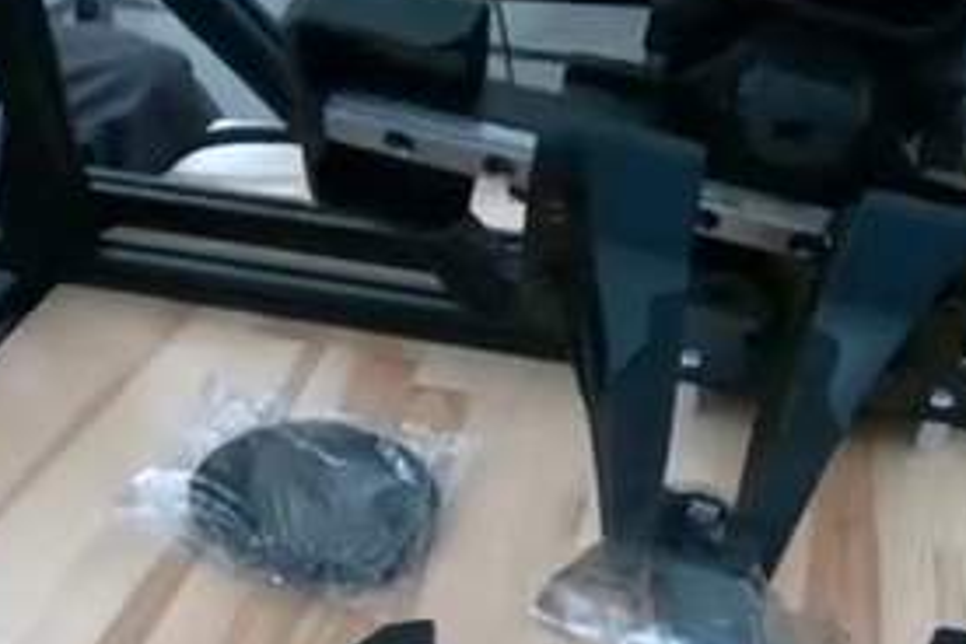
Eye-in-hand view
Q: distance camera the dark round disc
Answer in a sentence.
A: It's roughly 429 mm from the lens.
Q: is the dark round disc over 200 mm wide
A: No
